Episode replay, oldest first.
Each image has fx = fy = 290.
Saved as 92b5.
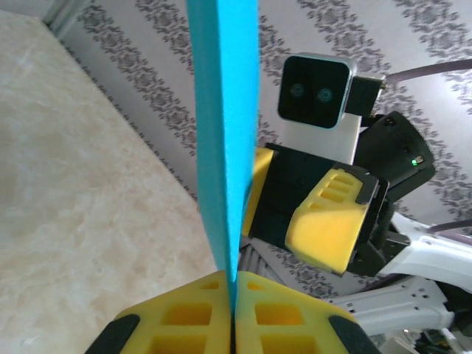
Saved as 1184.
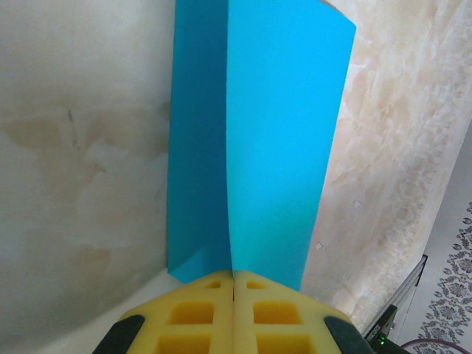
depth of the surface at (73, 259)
77 mm
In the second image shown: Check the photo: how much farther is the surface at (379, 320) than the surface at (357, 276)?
164 mm
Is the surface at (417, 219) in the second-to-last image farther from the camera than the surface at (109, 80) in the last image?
Yes
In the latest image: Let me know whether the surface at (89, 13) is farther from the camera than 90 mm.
No
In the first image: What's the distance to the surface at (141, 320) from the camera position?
63 mm
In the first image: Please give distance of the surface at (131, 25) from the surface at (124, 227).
488 mm
